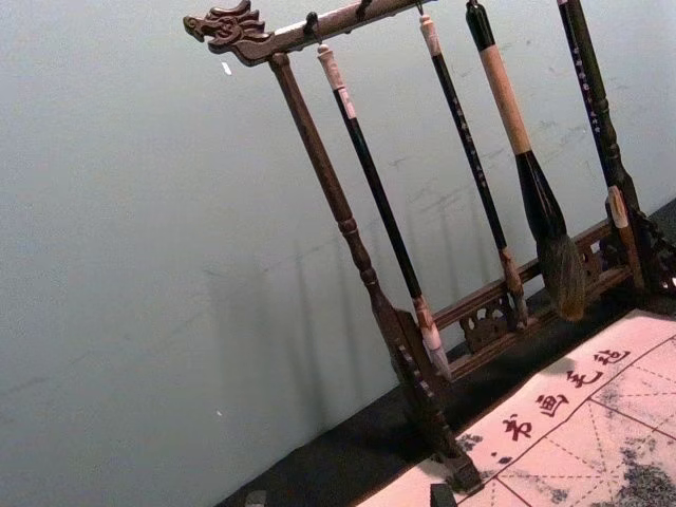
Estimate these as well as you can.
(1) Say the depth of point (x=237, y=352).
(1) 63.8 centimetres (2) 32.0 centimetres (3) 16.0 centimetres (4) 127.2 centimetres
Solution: (2)
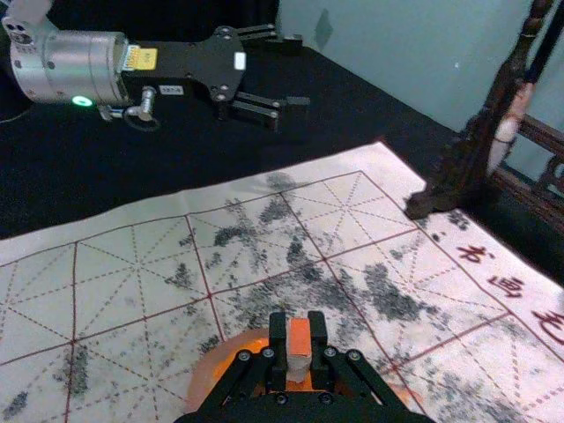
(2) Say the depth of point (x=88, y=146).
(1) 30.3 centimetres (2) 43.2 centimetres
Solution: (2)
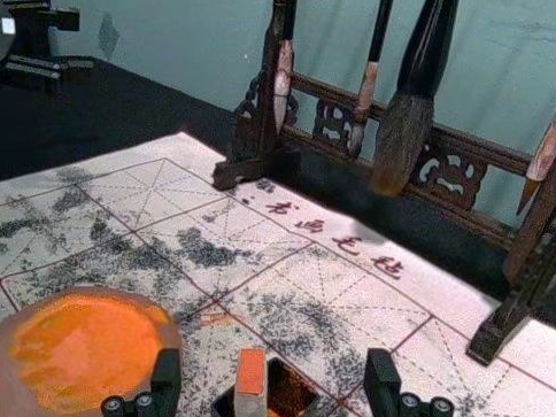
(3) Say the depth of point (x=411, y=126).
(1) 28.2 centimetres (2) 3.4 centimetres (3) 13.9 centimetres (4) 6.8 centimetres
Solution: (1)
